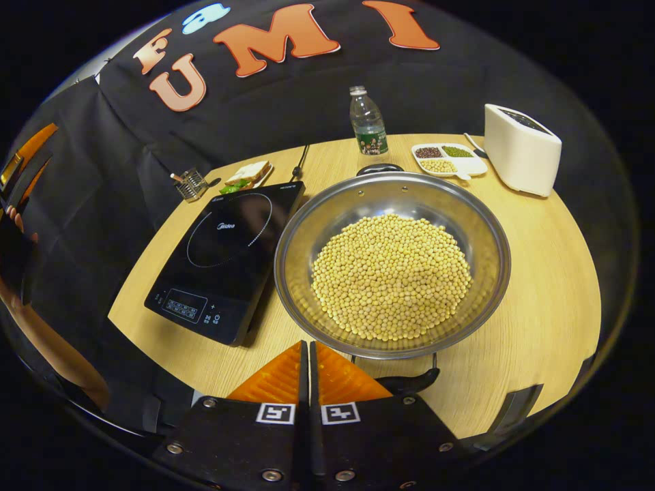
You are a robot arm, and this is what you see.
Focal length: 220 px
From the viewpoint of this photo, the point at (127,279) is 410 mm away.
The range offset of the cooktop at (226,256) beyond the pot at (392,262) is 45 mm.
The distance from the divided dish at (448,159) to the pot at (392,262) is 345 mm.
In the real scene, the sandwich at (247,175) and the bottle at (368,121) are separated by 346 mm, point to point.
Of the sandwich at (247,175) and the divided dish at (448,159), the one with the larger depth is the sandwich.
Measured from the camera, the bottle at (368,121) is 342 mm away.
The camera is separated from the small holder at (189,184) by 574 mm.
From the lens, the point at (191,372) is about 212 mm away.
